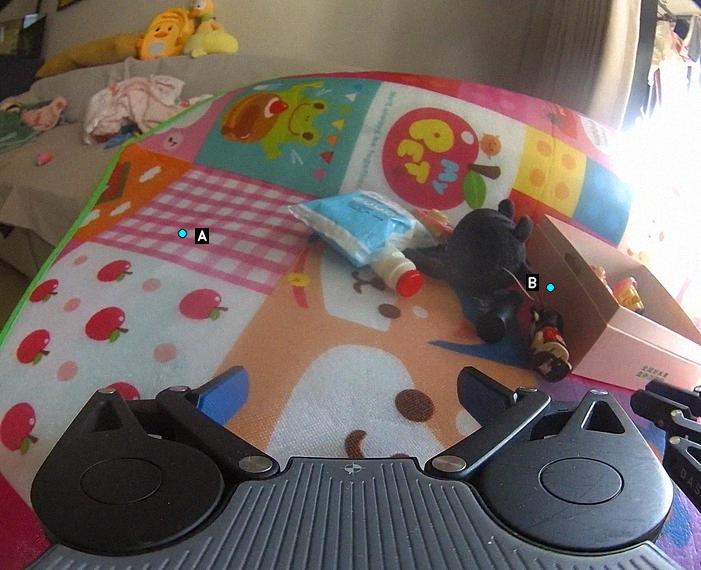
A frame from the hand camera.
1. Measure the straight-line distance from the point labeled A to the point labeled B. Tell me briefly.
About 353 mm apart.
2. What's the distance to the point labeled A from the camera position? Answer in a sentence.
I'd estimate 265 mm.
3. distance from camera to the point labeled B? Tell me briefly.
280 mm.
